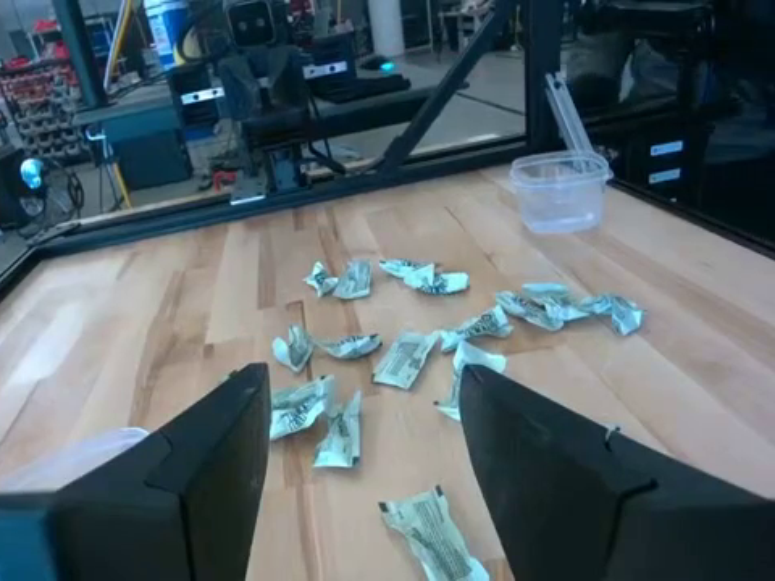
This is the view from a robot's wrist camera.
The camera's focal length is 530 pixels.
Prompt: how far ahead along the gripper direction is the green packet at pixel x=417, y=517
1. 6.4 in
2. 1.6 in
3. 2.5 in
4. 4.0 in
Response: 4

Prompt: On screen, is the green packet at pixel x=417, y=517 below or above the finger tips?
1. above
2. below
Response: 2

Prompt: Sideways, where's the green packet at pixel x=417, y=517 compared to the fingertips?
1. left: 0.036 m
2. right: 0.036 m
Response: 2

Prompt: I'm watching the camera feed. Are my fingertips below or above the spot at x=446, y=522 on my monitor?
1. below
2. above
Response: 2

